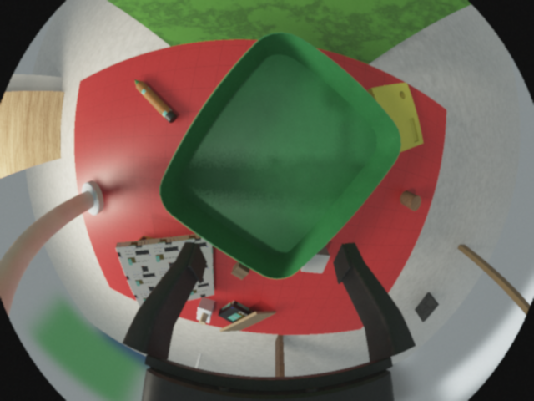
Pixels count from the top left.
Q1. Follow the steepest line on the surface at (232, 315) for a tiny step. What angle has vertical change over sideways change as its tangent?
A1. 0°

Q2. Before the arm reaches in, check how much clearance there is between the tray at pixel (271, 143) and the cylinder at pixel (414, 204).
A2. 0.111 metres

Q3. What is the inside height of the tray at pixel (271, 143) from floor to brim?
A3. 0.066 metres

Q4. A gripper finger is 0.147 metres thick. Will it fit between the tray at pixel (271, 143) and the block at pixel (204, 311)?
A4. yes

